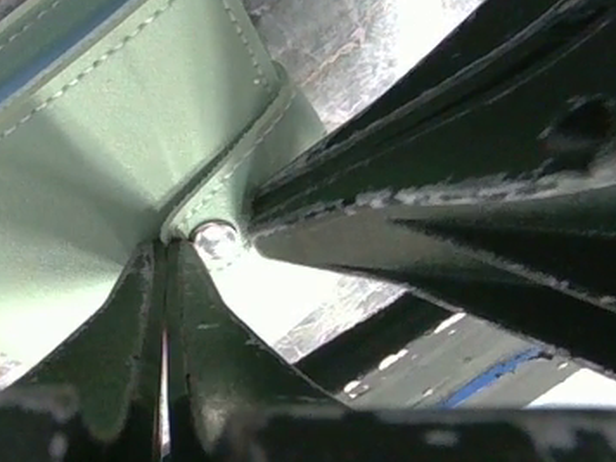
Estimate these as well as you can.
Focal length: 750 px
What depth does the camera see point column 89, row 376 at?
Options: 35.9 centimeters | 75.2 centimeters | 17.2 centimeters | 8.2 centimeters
8.2 centimeters
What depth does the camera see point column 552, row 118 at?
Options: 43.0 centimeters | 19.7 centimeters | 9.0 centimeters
9.0 centimeters
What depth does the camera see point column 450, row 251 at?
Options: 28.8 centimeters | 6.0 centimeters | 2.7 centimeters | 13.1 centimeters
13.1 centimeters
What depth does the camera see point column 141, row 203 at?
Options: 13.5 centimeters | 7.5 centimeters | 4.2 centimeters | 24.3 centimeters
13.5 centimeters
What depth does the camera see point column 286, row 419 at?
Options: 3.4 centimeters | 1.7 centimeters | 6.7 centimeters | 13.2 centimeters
3.4 centimeters
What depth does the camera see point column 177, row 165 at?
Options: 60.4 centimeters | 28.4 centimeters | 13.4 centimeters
13.4 centimeters
